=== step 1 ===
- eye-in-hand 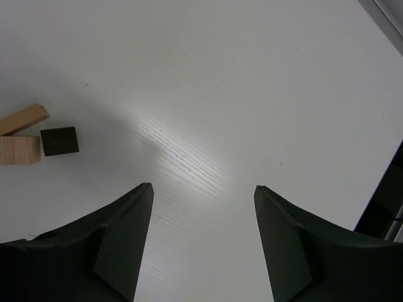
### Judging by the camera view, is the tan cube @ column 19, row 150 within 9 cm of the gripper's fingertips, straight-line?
no

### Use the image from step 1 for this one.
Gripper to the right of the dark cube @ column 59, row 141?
yes

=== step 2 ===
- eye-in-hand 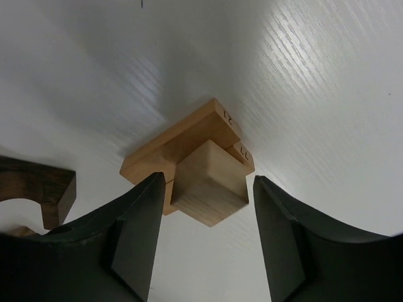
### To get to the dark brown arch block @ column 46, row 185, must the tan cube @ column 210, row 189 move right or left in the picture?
left

